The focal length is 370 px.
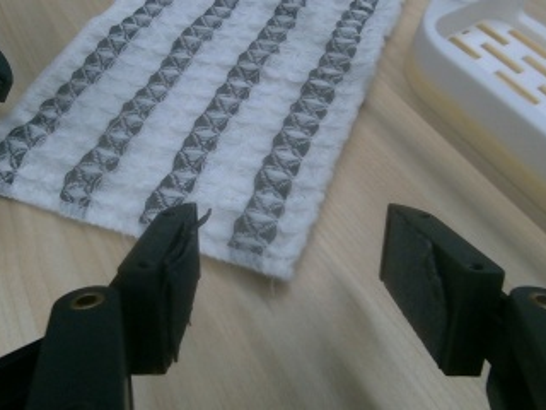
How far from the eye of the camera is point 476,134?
0.15 metres

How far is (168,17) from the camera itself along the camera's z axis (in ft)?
0.60

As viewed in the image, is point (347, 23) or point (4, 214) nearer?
point (4, 214)

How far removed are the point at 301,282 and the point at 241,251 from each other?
23mm

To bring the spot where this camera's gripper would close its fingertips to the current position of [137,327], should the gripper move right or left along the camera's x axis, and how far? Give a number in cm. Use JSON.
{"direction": "left", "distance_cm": 2.9}

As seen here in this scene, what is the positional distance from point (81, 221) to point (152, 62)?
81 millimetres

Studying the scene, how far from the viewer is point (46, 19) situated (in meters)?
0.19

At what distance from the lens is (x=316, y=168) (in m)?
0.14

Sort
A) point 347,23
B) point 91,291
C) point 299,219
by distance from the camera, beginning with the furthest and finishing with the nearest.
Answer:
point 347,23 → point 299,219 → point 91,291

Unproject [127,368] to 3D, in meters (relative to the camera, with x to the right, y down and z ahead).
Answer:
(-0.021, 0.024, 0.053)

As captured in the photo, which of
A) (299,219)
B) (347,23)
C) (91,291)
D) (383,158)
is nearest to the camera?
(91,291)

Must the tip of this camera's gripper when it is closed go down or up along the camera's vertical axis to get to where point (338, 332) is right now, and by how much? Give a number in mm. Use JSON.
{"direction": "down", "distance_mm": 34}

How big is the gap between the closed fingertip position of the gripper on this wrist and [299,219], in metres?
0.02

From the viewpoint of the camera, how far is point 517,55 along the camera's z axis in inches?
6.64

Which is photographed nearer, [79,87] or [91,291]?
[91,291]

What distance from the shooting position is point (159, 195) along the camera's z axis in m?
0.13

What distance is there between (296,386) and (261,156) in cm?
8.0

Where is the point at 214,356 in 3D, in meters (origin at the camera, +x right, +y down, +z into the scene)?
(-0.018, 0.047, 0.114)

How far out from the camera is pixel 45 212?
136 millimetres

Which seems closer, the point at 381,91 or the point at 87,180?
the point at 87,180

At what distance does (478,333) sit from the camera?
7.1 cm

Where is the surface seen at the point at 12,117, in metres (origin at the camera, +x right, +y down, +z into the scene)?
(-0.109, -0.037, 0.149)

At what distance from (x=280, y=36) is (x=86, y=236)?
0.406ft

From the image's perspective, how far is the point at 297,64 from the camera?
0.545ft

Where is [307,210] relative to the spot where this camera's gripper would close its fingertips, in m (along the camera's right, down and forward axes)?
(0.008, -0.004, 0.018)

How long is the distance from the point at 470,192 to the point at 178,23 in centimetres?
15.3

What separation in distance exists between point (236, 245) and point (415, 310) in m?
0.06
